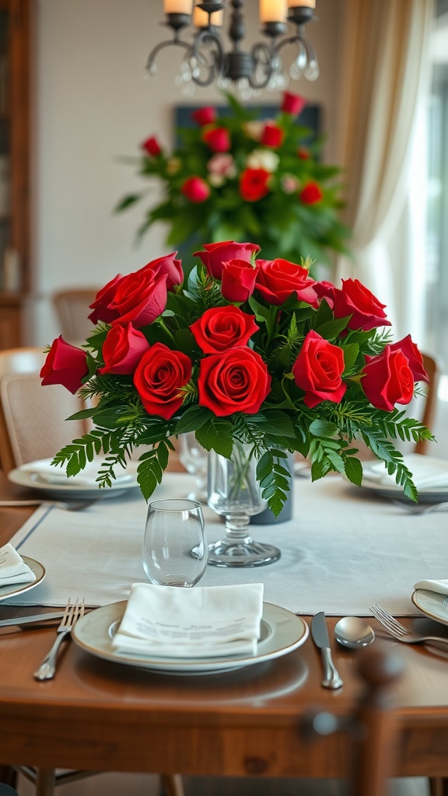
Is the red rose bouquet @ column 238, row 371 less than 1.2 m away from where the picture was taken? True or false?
false
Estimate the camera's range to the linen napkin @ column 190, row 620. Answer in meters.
about 1.53 m
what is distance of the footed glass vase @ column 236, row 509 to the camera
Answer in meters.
about 1.88 m
